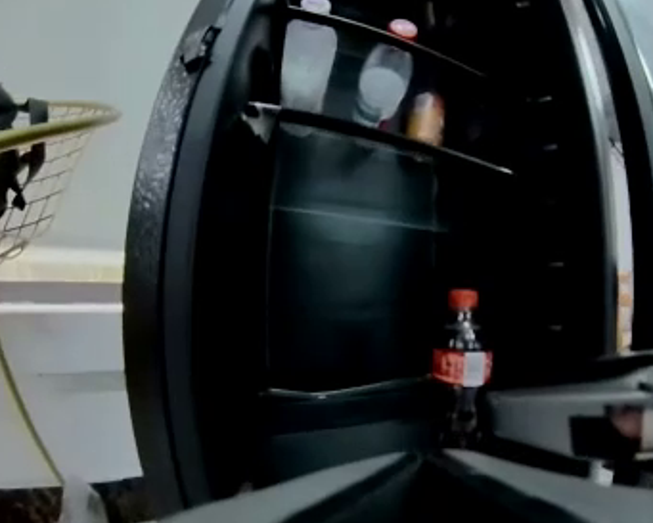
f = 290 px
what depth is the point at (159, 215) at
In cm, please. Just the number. 13.2
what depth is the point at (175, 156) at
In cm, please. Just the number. 13.6
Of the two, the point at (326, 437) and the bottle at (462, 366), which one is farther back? point at (326, 437)
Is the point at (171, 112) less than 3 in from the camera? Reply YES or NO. NO
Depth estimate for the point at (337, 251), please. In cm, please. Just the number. 45.7
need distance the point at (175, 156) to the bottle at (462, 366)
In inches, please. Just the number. 9.9
